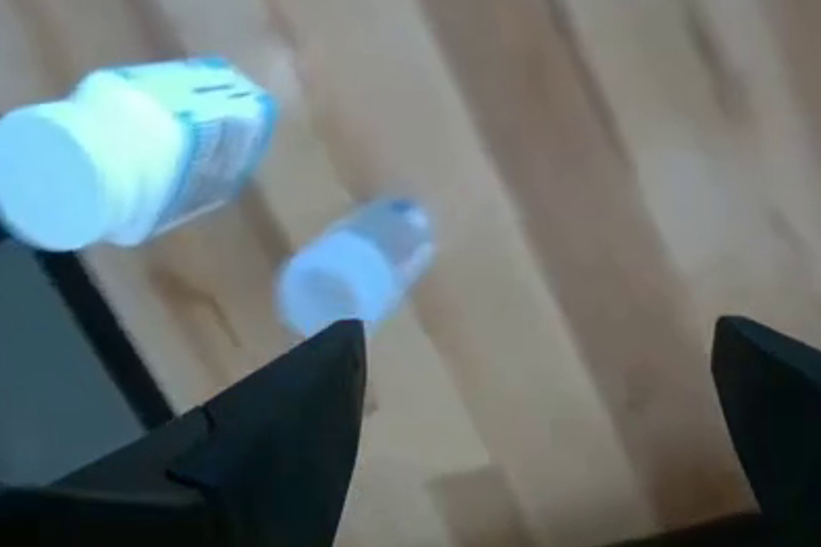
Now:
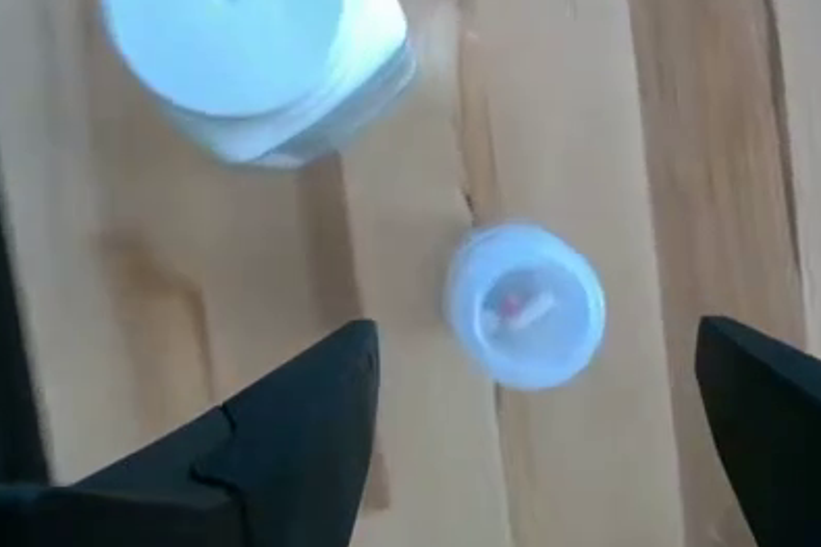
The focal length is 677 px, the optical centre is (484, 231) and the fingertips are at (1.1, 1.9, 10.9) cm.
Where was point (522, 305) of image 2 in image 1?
[407, 255]
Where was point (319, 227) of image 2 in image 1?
[262, 235]
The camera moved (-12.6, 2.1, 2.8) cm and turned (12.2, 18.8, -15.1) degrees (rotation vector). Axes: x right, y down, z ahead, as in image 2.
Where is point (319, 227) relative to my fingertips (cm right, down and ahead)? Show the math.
Match in image 1: (262, 235)
Lens distortion: small
With the camera's turn undone = (262, 235) rotated by (-12.2, -18.8, 15.1) degrees = (-42, 291)
Disparity in x = -42 - 319 = -361 px
Pixels from centre = -42 - 484 = -526 px
Depth = (focal length × move right - pixels from centre × move ahead) / disparity = (677 × (-12.6) - (-526) × 2.8) / (-361) = (-8530.2 - (-1472.8)) / (-361) = -7057.4 / (-361) = 19.5 cm
Right of the camera = (x - centre x) × depth / focal length = (319 - 484) × 19.5 / 677 = -4.8 cm
Down from the camera = (y - centre y) × depth / focal length = (227 - 231) × 19.5 / 677 = -0.1 cm
From the fingertips = (right, down, depth) - fingertips = (-4.8, -0.1, 19.5) - (1.1, 1.9, 10.9) = (-5.9, -2.0, 8.6) cm
Between the fingers? no
